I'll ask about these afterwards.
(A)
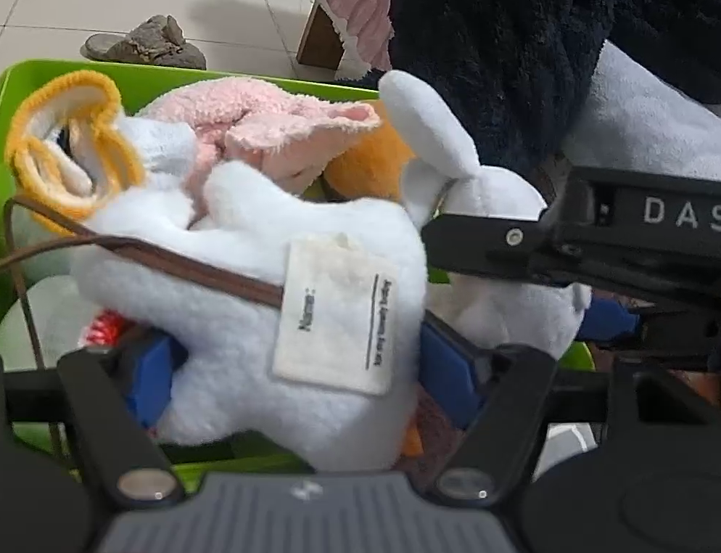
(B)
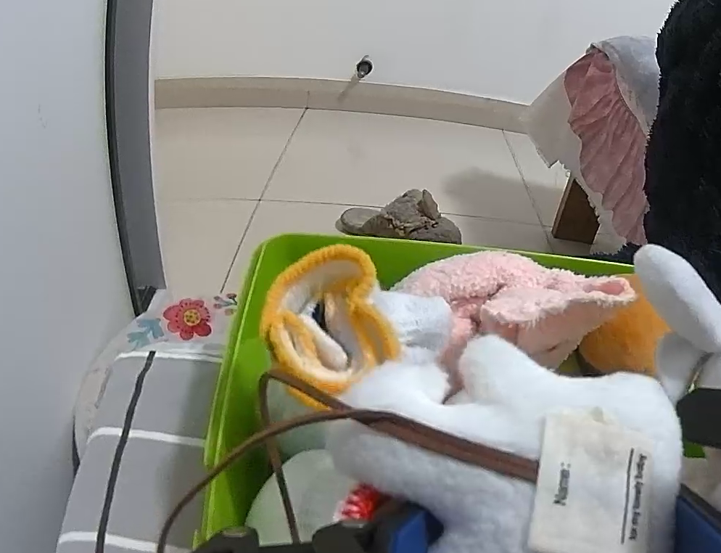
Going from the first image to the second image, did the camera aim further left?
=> yes
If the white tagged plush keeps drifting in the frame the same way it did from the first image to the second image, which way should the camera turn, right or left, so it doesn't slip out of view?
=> right
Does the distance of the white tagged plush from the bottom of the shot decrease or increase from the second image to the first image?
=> increase
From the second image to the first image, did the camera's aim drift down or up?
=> down
